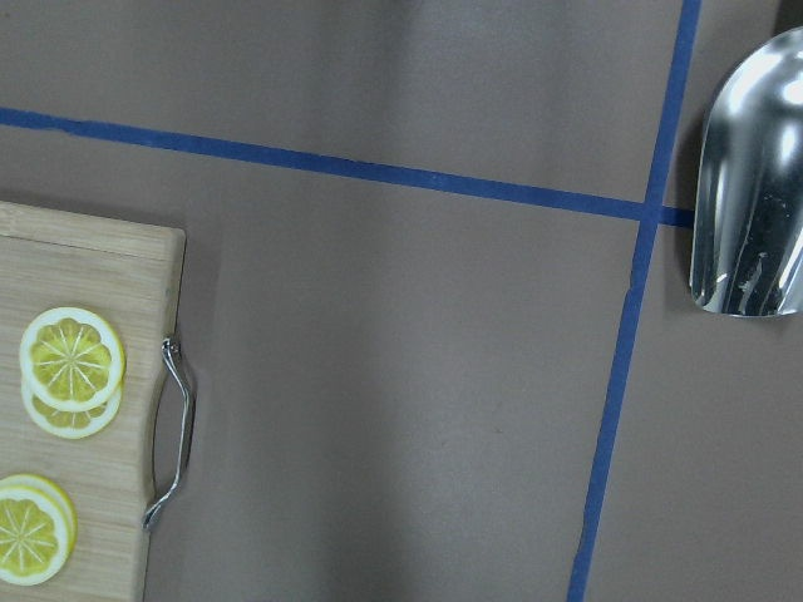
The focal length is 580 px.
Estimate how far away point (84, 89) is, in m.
0.33
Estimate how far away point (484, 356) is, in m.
0.34
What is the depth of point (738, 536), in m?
0.34
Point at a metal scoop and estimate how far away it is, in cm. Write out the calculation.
Pixel: (754, 200)
Edge pixels: (745, 58), (745, 316)
Size in the image = 316 - 58 = 258 px
Physical size: about 13.5 cm
Distance from the camera = focal length * physical size / size in the image = 580 * 13.5 / 258 = 30.3 cm
